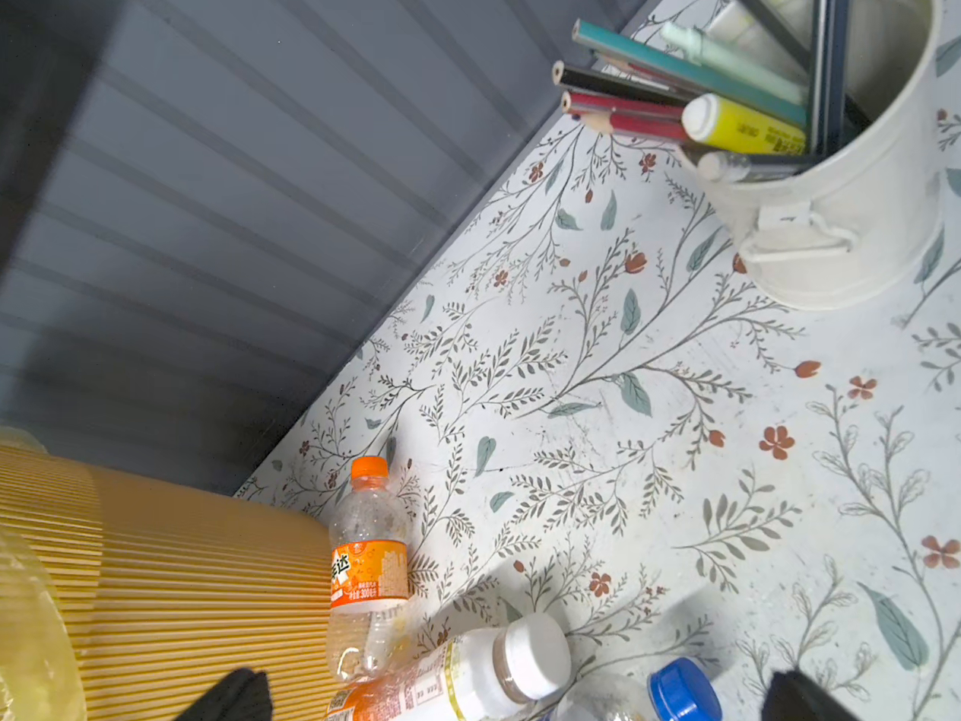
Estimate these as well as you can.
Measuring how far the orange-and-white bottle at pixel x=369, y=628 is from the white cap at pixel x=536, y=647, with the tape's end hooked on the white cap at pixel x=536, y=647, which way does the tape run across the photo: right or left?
left
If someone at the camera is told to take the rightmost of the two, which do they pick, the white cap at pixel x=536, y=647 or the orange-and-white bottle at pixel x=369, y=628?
the white cap
